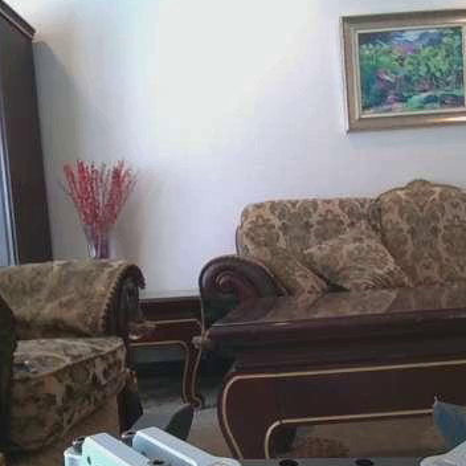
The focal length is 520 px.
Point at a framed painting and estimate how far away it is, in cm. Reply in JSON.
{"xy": [412, 69], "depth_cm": 296.8}
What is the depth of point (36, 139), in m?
2.956
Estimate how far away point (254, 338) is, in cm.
96.6
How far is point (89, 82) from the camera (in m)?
3.002
